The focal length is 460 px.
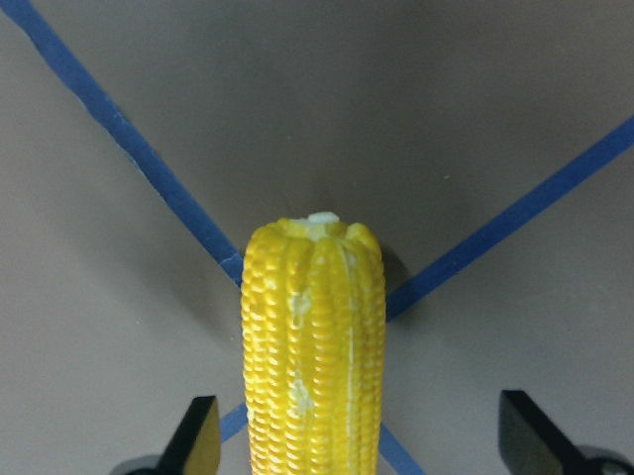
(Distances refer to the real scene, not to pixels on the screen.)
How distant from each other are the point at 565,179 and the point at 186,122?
0.501 feet

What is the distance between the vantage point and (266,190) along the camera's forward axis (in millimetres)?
185

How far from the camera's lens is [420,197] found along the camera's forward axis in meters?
0.186

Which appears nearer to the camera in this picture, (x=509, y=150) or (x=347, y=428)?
(x=347, y=428)

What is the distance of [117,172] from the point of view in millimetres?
183

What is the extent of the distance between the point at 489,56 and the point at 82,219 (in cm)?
17.3

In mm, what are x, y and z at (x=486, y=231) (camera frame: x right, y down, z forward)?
(69, -3, 189)

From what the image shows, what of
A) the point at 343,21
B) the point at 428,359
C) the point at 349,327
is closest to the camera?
the point at 349,327

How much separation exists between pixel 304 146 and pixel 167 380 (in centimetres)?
11.7

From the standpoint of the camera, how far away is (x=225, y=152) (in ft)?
0.598

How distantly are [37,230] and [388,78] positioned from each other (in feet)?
0.504

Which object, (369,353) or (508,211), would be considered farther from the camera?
(508,211)

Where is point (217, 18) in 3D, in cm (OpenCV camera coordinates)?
(-3.8, -8.3, 17.2)

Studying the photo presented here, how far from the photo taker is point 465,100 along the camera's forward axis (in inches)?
7.04

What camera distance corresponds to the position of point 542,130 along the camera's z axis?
181 millimetres

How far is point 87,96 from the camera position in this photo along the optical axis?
17.8 cm

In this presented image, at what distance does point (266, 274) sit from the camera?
0.150 metres

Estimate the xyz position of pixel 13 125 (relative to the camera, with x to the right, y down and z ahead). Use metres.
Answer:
(-0.120, -0.045, 0.179)

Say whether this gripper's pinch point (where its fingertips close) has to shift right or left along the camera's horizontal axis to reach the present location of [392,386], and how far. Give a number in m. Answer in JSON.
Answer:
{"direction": "right", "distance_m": 0.020}

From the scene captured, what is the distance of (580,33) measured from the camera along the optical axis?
0.174m

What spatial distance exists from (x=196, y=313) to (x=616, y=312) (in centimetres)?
18.0

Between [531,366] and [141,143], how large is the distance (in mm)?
189

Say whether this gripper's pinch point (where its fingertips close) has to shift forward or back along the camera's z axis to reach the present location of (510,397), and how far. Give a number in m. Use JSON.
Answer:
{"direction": "back", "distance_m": 0.023}

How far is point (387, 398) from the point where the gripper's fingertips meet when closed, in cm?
4.9

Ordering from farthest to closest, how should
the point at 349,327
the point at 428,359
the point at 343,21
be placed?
1. the point at 428,359
2. the point at 343,21
3. the point at 349,327

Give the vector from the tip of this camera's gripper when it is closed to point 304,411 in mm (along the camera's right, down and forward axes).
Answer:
(-17, -1, -8)
